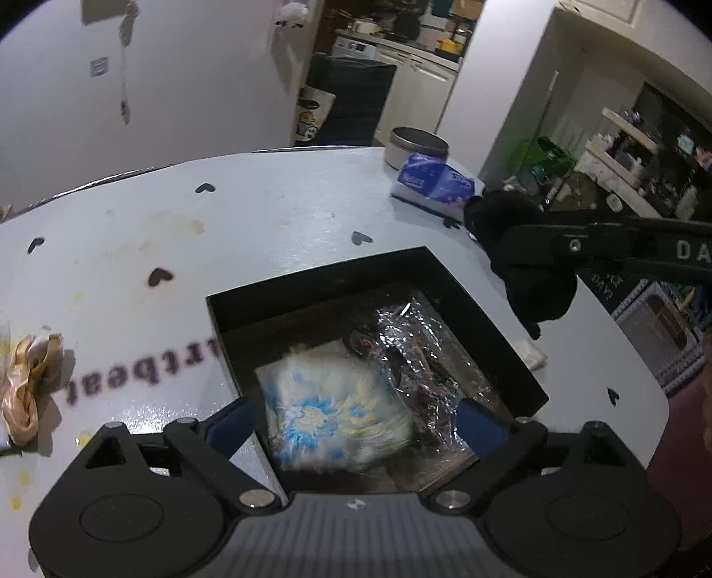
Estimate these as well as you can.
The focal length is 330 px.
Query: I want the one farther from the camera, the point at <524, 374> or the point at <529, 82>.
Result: point at <529, 82>
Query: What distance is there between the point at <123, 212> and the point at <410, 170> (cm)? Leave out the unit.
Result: 41.1
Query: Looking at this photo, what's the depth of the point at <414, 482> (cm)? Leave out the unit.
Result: 22.6
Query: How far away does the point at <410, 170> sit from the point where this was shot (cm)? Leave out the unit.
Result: 44.9
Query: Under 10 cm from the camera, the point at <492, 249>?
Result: nope
